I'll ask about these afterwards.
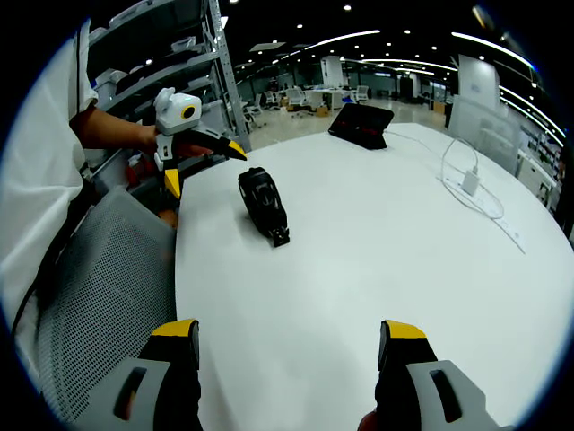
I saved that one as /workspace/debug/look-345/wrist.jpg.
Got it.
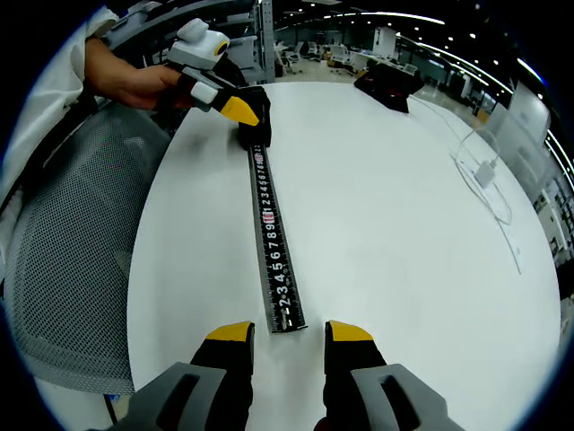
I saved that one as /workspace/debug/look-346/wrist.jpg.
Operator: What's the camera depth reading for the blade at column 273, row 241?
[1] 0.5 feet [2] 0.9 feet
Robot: 1
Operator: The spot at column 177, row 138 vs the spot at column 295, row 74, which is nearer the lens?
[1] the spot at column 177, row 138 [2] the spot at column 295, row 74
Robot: 1
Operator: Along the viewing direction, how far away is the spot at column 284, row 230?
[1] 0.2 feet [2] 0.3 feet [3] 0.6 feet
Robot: 3
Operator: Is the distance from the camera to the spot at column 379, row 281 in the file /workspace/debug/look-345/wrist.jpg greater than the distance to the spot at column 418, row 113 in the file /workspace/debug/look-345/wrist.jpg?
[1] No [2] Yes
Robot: 1
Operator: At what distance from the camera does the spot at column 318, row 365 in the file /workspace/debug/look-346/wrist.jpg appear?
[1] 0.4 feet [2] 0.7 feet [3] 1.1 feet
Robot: 1
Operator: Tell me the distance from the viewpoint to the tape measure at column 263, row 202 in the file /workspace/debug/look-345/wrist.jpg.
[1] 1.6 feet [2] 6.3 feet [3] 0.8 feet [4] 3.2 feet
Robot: 3
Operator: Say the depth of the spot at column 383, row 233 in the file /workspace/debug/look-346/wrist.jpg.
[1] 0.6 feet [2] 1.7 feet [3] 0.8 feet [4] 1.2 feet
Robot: 1
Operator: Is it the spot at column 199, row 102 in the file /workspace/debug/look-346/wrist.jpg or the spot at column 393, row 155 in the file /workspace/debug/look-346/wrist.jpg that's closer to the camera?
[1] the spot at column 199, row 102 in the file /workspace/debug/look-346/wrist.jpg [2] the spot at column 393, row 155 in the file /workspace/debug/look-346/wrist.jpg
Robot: 1
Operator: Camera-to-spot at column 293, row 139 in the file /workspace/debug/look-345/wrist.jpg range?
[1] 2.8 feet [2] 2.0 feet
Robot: 2
